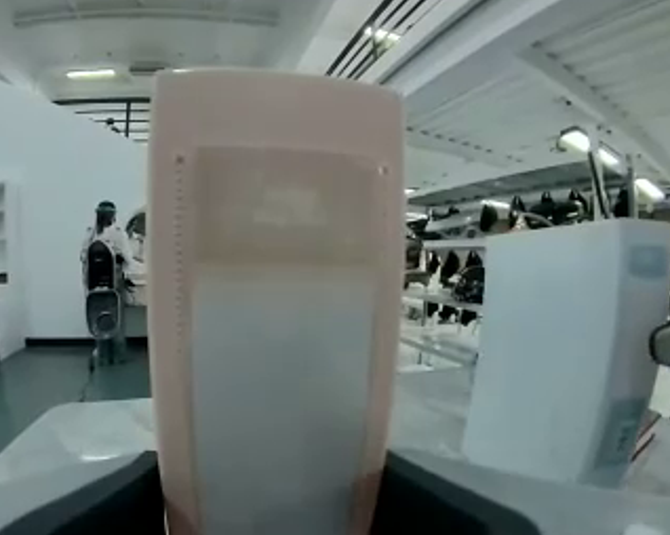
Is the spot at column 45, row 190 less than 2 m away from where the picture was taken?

no

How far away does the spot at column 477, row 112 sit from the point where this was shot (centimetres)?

329.5

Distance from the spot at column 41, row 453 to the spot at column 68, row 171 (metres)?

3.643

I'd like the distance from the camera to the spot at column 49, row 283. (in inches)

102.1

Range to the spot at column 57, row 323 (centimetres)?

266.1

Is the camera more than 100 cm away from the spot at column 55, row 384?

yes

